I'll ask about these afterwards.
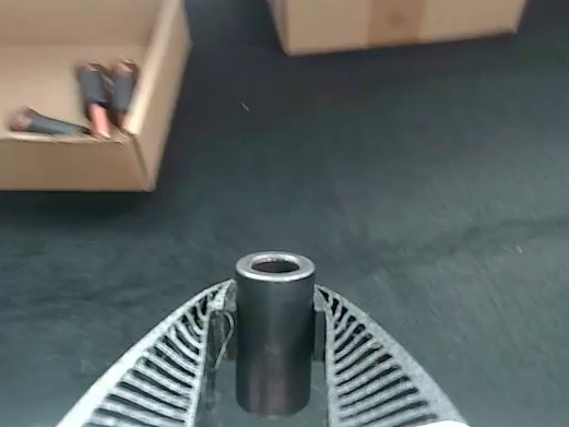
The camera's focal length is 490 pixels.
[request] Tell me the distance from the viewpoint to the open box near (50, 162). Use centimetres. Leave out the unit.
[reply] 25.9
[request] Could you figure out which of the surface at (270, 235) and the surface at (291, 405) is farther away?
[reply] surface at (270, 235)
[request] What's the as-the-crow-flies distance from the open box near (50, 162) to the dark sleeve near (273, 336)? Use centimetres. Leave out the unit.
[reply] 19.3
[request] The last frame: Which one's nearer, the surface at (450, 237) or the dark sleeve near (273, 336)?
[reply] dark sleeve near (273, 336)
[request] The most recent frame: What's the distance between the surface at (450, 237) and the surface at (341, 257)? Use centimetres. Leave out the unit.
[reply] 5.7
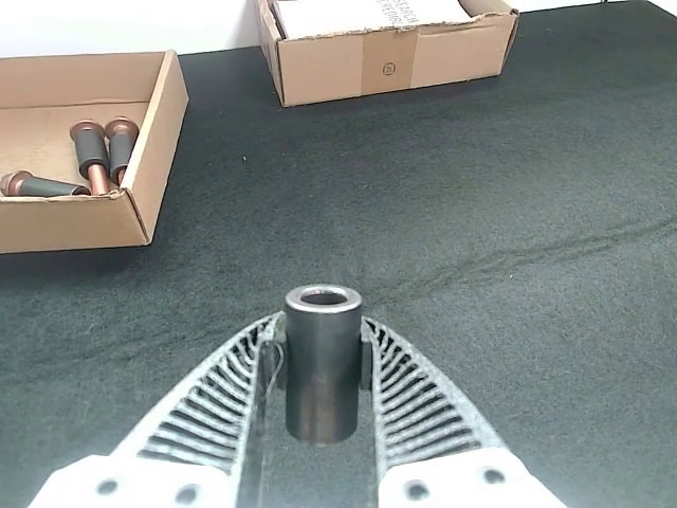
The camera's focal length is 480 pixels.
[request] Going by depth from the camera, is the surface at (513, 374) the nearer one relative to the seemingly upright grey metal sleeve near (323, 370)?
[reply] no
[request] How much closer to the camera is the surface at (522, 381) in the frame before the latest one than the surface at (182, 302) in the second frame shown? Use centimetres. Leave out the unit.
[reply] 4.5
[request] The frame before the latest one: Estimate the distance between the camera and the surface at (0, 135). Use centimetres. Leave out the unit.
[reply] 24.8
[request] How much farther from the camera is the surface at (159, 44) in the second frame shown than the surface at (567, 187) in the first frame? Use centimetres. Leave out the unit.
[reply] 14.6
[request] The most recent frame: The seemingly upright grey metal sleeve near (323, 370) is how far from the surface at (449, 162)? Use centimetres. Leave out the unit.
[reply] 22.8
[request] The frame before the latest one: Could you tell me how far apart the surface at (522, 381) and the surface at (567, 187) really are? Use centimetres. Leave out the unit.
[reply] 11.9
